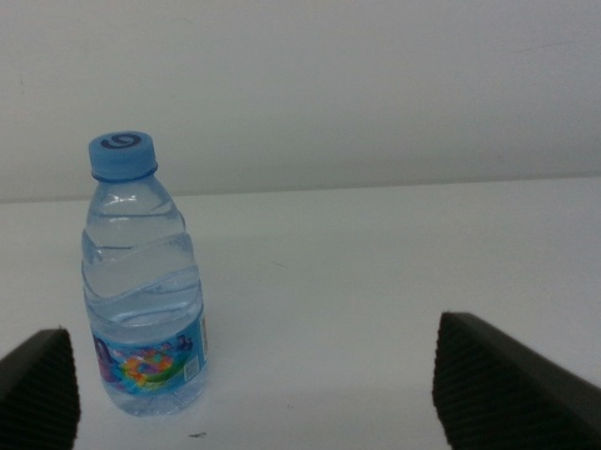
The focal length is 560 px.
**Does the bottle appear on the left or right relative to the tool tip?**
left

